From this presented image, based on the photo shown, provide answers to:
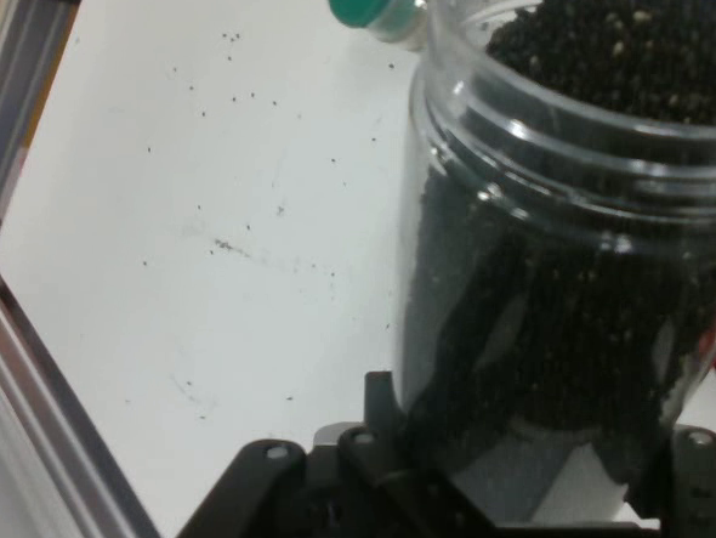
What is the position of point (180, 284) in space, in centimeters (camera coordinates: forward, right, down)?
(55.6, -13.4, 1.2)

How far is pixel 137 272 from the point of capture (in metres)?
0.589

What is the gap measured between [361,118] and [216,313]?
18.1cm

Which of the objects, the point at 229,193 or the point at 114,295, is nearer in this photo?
the point at 229,193

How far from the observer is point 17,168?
3.078 feet

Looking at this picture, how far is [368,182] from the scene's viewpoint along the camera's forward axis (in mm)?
443

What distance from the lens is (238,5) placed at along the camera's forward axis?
517 mm

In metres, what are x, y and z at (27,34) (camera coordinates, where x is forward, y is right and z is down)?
(0.834, -0.368, -0.262)

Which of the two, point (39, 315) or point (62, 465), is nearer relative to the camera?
point (39, 315)

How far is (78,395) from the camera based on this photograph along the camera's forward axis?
2.099 feet

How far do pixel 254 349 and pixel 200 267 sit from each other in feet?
0.264

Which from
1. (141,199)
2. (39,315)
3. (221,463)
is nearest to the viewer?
(221,463)

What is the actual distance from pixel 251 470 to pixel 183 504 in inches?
18.15

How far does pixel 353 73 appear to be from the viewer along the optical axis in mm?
451

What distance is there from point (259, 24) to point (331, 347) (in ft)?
0.741

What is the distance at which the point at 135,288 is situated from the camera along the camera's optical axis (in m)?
0.591

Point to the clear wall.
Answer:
(550,299)

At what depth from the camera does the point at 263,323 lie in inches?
19.61
